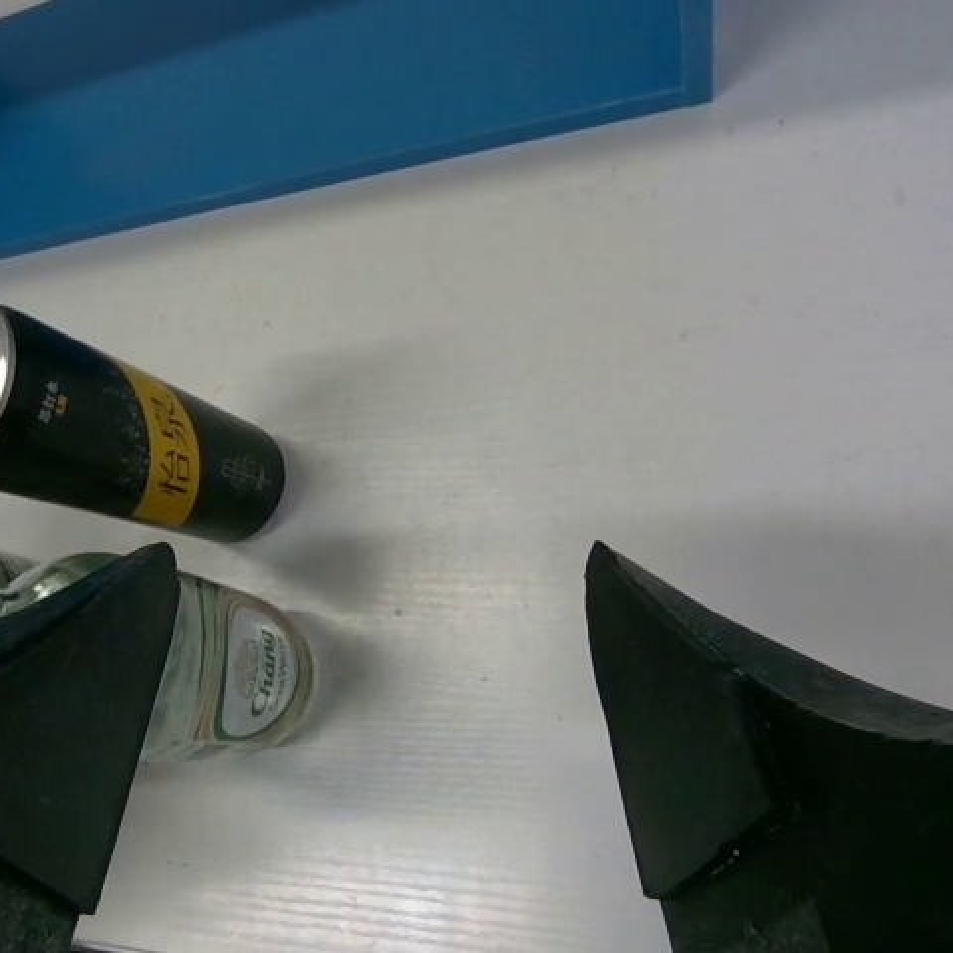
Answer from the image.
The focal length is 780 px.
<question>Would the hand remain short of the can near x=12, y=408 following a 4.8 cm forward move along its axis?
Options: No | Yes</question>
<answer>Yes</answer>
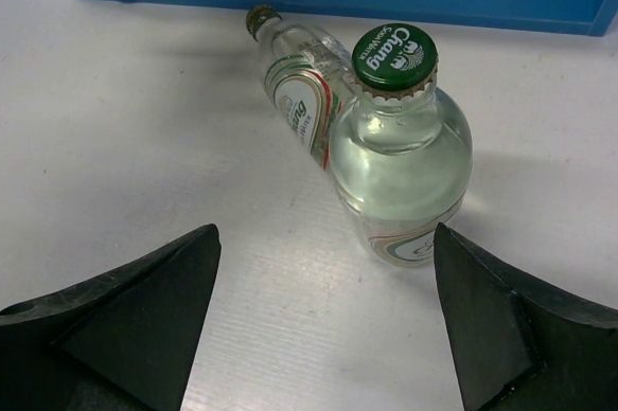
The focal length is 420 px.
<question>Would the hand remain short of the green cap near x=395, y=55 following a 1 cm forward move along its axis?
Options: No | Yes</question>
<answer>Yes</answer>
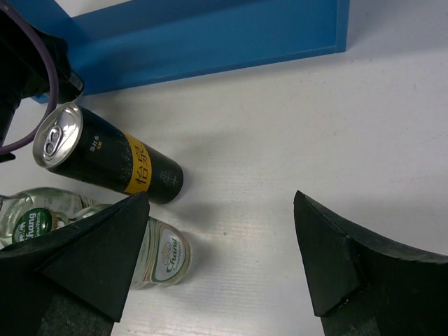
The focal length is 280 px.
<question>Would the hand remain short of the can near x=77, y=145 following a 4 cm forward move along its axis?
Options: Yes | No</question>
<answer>Yes</answer>
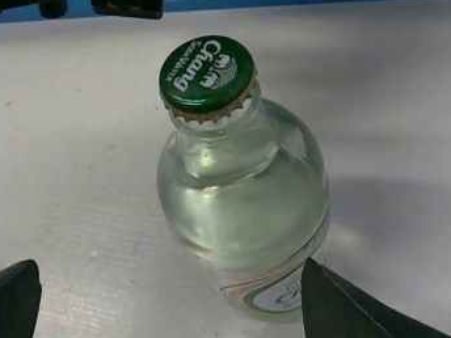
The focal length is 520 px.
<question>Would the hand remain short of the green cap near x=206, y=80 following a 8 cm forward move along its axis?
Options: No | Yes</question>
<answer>No</answer>
